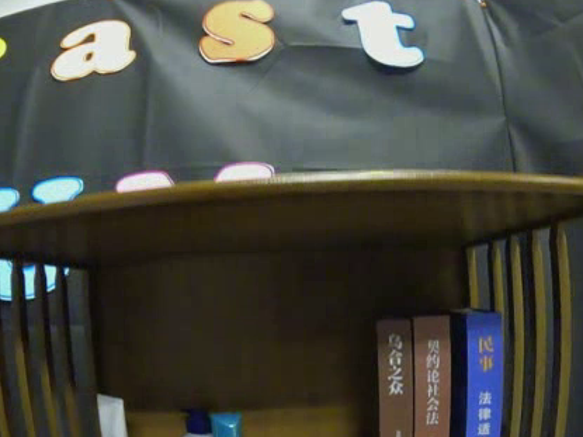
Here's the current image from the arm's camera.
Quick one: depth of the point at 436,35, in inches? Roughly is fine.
48 in
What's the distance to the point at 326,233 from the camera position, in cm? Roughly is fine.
47 cm
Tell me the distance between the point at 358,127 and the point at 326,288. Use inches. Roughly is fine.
24 in
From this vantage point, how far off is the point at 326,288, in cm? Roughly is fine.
61 cm
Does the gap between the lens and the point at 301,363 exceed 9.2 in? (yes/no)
Yes
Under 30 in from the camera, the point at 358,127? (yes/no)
No
